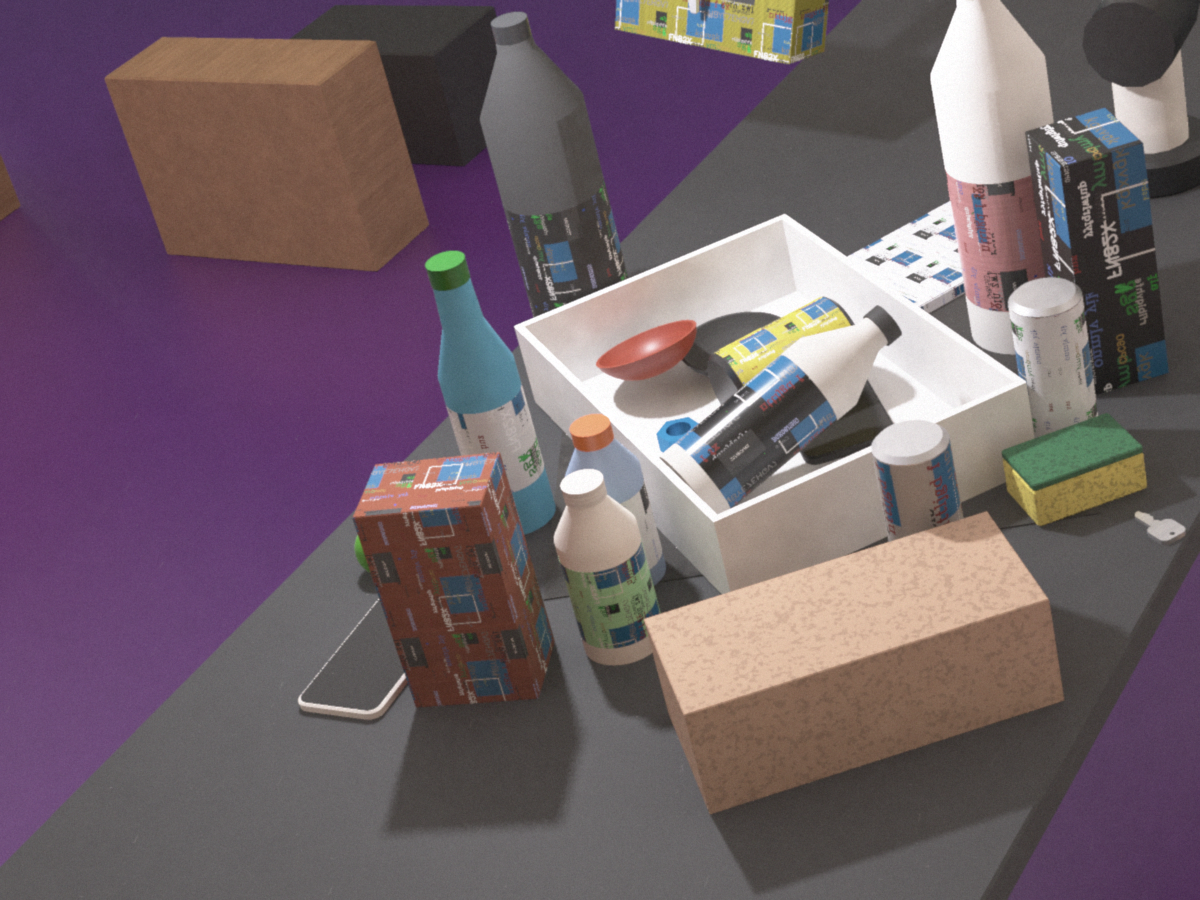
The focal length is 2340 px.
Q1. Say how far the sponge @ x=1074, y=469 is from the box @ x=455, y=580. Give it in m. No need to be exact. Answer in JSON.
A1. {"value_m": 0.4}

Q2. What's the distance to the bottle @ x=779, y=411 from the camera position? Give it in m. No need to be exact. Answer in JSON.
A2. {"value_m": 1.7}

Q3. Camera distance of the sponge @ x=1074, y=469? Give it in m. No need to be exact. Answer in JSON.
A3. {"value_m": 1.7}

